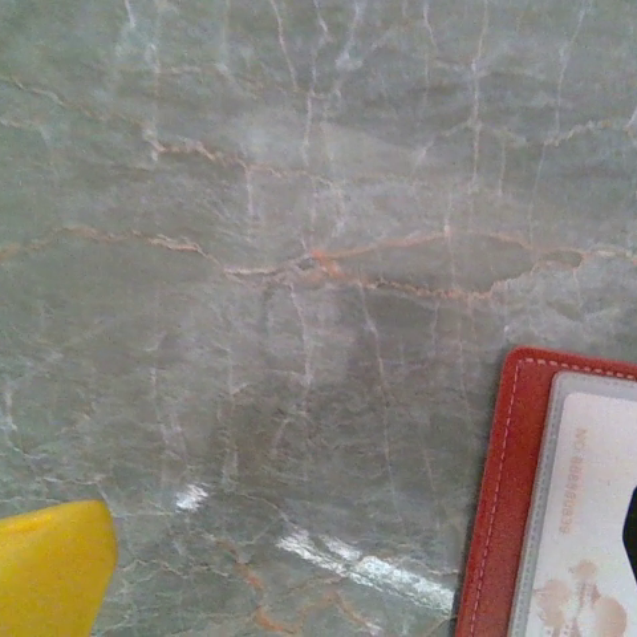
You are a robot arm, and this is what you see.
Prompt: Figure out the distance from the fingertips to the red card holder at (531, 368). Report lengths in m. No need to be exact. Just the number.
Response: 0.06

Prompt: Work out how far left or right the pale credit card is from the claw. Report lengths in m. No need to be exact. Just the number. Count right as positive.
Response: +0.06

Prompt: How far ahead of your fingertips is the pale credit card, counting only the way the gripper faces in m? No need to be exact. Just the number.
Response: 0.04

